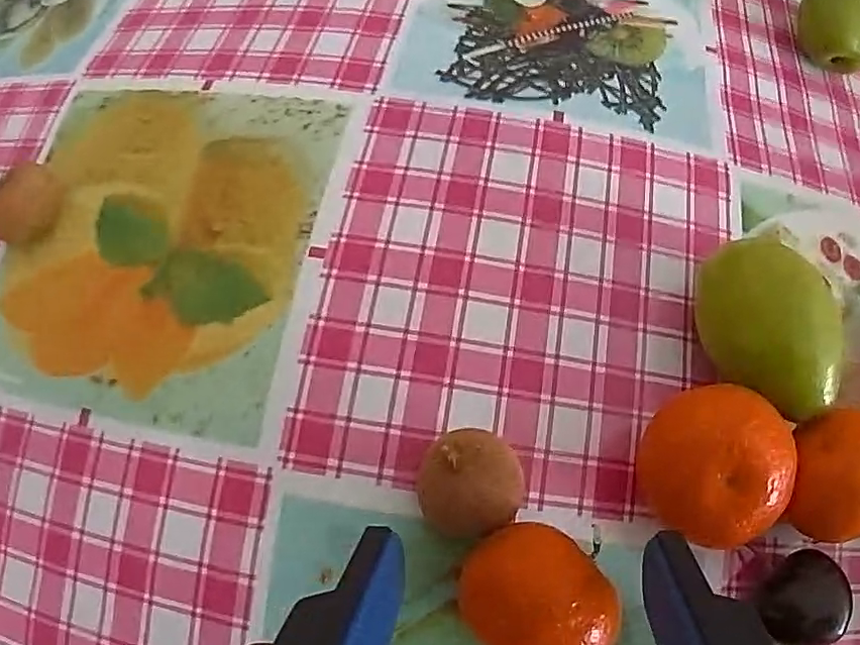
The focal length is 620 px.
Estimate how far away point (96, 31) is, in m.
0.181
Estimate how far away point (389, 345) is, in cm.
16.4
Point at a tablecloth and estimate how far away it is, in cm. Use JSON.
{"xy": [528, 234], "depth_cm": 18.0}
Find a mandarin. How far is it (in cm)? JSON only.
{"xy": [540, 600], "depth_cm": 12.0}
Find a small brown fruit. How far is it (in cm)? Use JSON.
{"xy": [469, 481], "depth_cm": 13.5}
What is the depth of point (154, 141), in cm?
17.0
